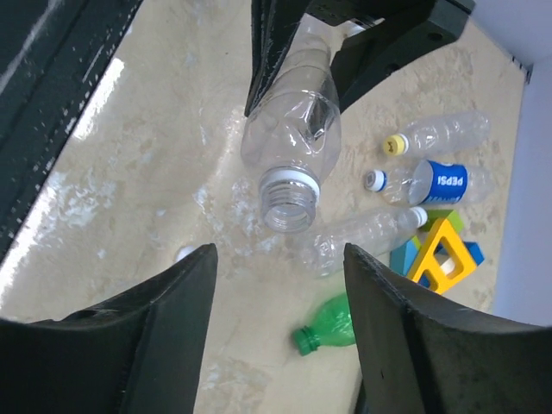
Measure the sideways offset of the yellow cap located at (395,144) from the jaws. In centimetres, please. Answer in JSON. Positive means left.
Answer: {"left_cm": -16}
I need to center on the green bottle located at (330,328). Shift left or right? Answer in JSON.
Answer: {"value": "right"}
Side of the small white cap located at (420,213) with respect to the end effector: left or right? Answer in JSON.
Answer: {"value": "right"}
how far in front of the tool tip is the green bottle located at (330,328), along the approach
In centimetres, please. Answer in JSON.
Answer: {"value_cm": 7}
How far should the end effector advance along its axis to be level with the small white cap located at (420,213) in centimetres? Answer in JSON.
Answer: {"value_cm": 23}
